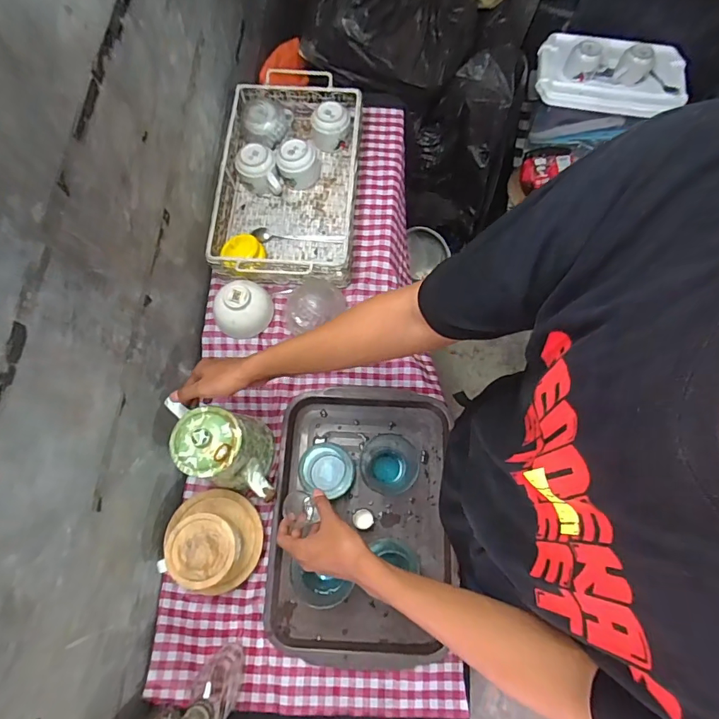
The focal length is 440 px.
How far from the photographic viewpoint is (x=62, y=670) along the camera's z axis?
496 millimetres

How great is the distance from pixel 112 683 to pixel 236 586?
18.9 cm

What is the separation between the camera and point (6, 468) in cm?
40.1

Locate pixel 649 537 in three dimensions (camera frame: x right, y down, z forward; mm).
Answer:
(147, 90, 224)

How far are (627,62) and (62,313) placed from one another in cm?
146.9

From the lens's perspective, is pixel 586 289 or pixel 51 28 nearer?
pixel 586 289

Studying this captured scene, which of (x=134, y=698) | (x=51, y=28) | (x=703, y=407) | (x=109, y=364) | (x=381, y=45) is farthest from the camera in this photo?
(x=381, y=45)

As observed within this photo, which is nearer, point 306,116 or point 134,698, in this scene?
point 134,698

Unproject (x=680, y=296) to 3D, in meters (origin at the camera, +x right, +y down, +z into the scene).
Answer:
(0.158, -0.031, 0.217)

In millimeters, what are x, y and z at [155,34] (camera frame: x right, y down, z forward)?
(-285, -454, 616)

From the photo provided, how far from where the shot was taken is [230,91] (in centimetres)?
95.4

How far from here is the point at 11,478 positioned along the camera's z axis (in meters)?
0.41

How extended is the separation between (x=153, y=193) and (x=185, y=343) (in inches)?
9.69

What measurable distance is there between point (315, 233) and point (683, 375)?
0.77 metres

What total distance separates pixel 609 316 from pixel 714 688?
185mm

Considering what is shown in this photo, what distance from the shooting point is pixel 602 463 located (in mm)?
250

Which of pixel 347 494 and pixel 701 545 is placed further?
pixel 347 494

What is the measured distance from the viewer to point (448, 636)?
1.384 feet

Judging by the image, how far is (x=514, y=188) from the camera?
1.37 m

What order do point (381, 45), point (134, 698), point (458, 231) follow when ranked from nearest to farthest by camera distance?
point (134, 698)
point (381, 45)
point (458, 231)

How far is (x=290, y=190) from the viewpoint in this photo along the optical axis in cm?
91.6

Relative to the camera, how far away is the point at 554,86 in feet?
4.05

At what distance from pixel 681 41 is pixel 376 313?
1478 millimetres
